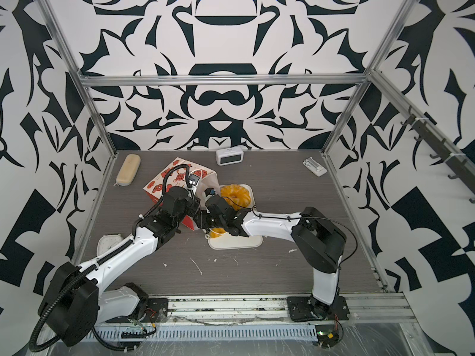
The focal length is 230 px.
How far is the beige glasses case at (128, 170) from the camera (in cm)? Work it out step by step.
Edge pixels: (120, 186), (136, 153)
Actual span: about 19.0 cm
Span in pixels = sqrt((136 - 120)^2 + (186 - 153)^2) = 37 px
Distance from the camera = focal length * actual span / span in pixels = 230 * 19.0 / 37 = 118.1 cm
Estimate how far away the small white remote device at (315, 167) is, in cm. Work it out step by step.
Edge pixels: (306, 159), (324, 175)
Actual span: about 11.9 cm
Span in pixels = sqrt((324 - 306)^2 + (175 - 159)^2) = 24 px
Distance from the camera = focal length * actual span / span in pixels = 230 * 11.9 / 24 = 114.0 cm
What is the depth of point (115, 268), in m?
0.476
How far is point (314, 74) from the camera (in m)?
0.962
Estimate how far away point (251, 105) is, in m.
1.065
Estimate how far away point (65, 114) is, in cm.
88.8
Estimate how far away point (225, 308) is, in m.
0.763
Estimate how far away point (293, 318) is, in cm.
73.3
